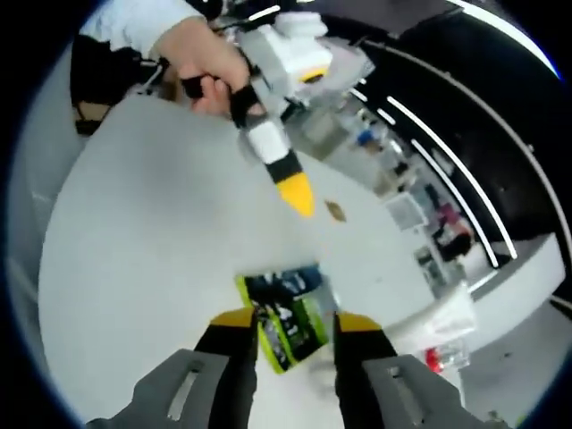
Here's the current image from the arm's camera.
<question>Pixel (156, 210) or pixel (307, 339), farther from camera?</question>
<answer>Pixel (307, 339).</answer>
<question>Work out how far pixel (228, 290) is from the camera's viewpoint. [m]</question>
<answer>About 0.185 meters.</answer>
<question>From pixel (201, 124), how far is pixel (228, 290) in m?</question>
<answer>About 0.337 meters.</answer>
<question>What's the 3D distance pixel (307, 339) to pixel (228, 230) in m?</question>
<answer>About 0.171 meters.</answer>
<question>Distance from camera: which is greater, pixel (244, 263) or pixel (201, 124)?</question>
<answer>Pixel (201, 124).</answer>
<question>From the camera, how far is pixel (228, 230) in m?</question>
<answer>About 0.233 meters.</answer>
